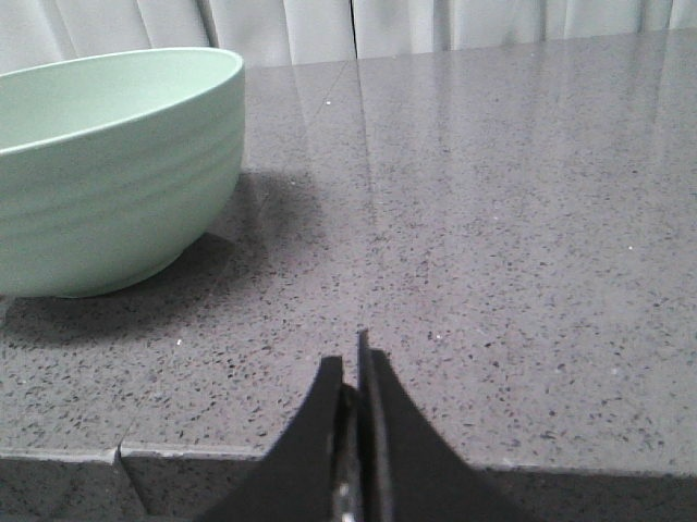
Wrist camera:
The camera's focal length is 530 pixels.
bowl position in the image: (109, 184)
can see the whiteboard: No
